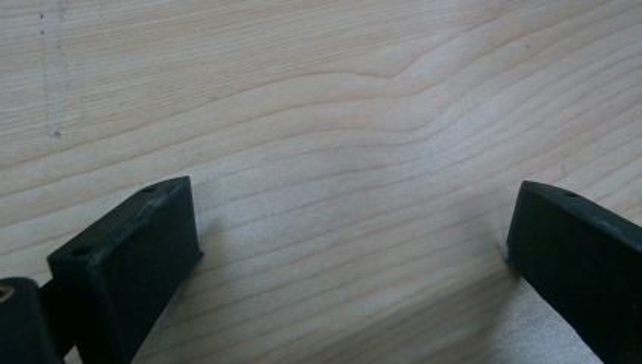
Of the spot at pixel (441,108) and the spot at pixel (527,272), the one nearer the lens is the spot at pixel (527,272).
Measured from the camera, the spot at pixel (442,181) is 108 mm away.
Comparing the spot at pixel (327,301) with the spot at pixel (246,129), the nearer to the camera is the spot at pixel (327,301).
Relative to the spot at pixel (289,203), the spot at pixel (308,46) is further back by 28 mm.
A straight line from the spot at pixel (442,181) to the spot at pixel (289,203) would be 50 mm long.
